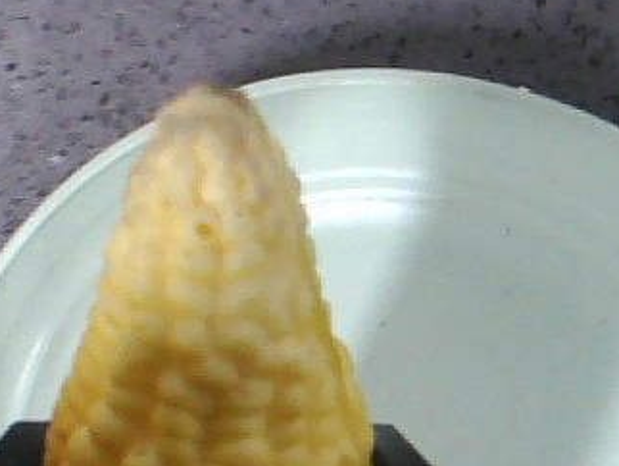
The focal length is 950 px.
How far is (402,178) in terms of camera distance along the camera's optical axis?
0.190 meters

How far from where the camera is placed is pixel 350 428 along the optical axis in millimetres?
96

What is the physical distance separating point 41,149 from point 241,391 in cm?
15.0

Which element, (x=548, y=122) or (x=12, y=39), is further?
(x=12, y=39)

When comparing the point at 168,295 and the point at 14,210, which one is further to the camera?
the point at 14,210

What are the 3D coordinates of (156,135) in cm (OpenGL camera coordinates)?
(-1.5, 1.0, -9.2)

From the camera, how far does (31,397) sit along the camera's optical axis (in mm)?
207

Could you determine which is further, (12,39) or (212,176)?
(12,39)

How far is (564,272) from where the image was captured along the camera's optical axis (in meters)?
0.182

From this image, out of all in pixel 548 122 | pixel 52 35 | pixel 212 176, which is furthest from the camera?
pixel 52 35

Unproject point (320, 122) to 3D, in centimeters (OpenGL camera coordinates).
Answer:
(0.2, 2.1, -18.5)

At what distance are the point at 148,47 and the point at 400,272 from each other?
0.252 ft

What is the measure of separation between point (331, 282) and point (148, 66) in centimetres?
6.5

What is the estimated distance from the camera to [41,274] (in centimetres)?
19.9

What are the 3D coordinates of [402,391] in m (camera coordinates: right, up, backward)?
(0.018, -0.032, -0.192)

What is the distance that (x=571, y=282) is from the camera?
18.2cm

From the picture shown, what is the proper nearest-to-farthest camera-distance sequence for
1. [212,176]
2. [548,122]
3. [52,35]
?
[212,176], [548,122], [52,35]

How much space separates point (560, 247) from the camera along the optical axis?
18.2cm

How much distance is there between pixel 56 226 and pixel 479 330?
89mm

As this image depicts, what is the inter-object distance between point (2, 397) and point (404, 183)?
3.87 inches

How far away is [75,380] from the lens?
0.093m

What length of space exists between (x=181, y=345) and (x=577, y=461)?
12.1 centimetres

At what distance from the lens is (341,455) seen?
0.304ft
